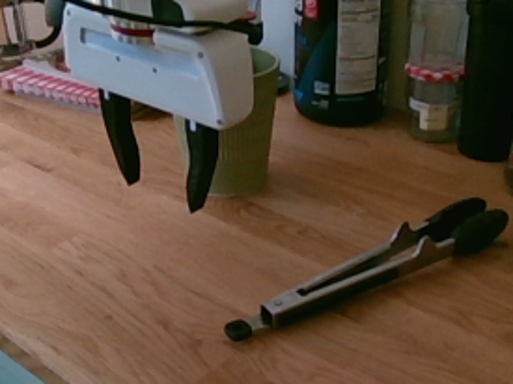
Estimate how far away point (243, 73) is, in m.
0.580
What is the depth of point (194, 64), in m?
0.579
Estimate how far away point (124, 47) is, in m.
0.622
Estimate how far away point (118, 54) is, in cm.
62.7
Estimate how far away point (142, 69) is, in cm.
61.6
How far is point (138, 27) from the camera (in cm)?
58.5
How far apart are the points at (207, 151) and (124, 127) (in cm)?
9.8
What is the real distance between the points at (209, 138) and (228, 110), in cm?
6.1
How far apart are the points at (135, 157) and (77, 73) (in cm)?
9.3
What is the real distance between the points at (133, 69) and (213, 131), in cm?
8.5
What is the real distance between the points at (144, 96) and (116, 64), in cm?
3.8
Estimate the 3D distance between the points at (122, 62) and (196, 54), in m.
0.094
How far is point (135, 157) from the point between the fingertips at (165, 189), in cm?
4.5
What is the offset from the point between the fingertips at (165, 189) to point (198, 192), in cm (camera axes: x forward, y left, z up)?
-3.6, -3.7, -0.6
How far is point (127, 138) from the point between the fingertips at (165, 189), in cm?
5.9
